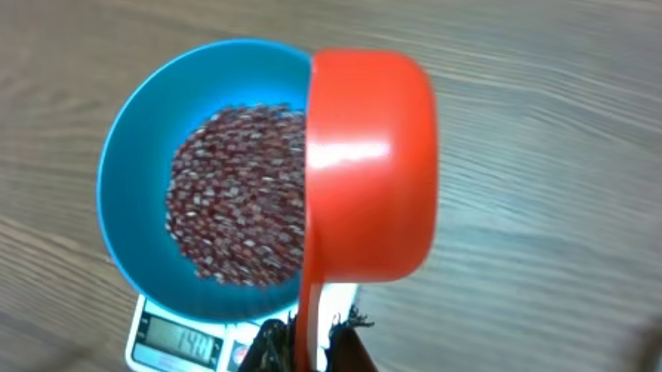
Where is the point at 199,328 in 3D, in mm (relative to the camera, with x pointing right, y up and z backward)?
(-95, -103, -348)

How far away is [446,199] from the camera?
1.170 ft

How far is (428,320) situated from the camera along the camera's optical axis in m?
0.345

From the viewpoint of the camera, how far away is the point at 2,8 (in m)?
0.445

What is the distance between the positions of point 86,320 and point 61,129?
165 millimetres

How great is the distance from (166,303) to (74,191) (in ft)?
0.618

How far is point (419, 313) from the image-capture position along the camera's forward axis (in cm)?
34.7

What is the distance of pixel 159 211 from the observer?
0.325 meters

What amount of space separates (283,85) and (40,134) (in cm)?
24.5

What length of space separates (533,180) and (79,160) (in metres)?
0.367

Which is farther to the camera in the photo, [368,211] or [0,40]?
[0,40]

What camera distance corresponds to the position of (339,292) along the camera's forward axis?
0.335 m

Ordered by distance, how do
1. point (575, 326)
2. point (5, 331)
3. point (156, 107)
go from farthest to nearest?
point (5, 331) → point (575, 326) → point (156, 107)

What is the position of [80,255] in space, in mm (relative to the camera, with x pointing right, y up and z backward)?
(-206, -57, -392)

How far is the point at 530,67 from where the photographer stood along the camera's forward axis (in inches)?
14.26

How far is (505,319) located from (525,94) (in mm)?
165

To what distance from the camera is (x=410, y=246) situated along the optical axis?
93 mm

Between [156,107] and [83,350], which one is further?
[83,350]

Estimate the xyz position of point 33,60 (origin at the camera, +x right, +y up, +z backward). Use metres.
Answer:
(-0.273, 0.115, -0.430)

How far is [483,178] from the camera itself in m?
0.354

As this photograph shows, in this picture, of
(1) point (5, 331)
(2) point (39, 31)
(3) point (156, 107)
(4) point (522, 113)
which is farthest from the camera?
(2) point (39, 31)

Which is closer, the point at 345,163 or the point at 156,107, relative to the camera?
the point at 345,163

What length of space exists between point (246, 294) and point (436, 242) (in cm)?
14.0
